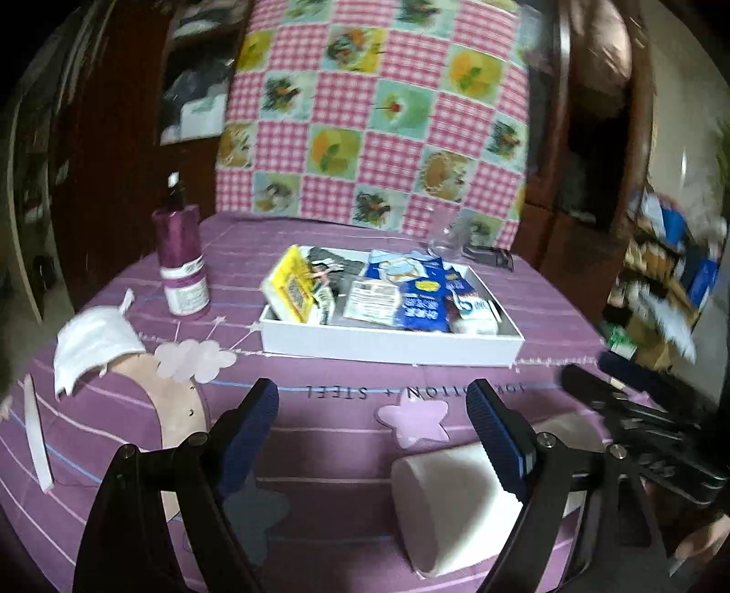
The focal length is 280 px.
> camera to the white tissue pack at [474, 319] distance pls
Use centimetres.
That's 28.9 centimetres.
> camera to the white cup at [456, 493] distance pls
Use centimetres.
That's 10.8 centimetres.
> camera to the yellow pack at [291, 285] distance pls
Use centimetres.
That's 27.9 centimetres.
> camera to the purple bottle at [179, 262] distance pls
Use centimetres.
That's 24.8 centimetres.
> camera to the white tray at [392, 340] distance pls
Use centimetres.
That's 25.6 centimetres.
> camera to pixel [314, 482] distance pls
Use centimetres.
That's 15.8 centimetres.
